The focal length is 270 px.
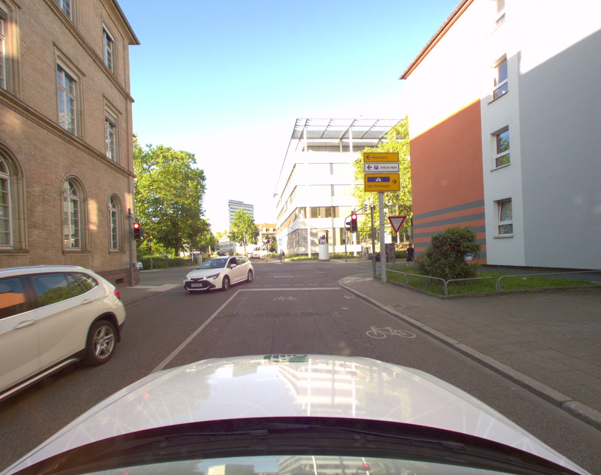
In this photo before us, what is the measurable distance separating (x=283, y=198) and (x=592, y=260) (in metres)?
63.7

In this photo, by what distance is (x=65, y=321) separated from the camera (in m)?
3.19

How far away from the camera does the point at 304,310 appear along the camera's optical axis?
7.13 meters

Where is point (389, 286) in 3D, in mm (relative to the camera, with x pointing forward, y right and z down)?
(10638, 3367, 1858)

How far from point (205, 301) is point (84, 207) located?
643cm

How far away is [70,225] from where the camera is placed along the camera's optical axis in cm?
959

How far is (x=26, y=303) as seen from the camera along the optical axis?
258cm

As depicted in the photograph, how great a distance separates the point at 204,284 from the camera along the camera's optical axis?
1090cm

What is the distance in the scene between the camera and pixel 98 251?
10960 mm

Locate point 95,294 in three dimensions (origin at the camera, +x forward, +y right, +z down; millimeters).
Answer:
(3876, -3106, 846)

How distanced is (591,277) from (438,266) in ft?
14.0

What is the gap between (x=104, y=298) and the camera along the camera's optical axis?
402 cm

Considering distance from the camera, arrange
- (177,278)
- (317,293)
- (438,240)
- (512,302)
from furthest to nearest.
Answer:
1. (177,278)
2. (317,293)
3. (438,240)
4. (512,302)

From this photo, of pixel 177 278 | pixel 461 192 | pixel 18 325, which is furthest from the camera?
pixel 177 278

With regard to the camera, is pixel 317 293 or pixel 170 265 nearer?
pixel 317 293

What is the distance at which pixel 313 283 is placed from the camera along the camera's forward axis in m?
12.9

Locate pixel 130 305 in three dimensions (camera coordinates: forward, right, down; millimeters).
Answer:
(4680, -3082, 1208)

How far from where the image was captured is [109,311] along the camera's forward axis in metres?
4.01

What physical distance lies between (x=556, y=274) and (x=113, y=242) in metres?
18.3

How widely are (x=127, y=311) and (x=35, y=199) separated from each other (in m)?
6.44

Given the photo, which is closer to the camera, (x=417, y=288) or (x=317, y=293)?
(x=417, y=288)

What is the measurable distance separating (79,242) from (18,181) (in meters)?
3.35

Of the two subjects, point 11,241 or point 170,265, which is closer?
point 11,241
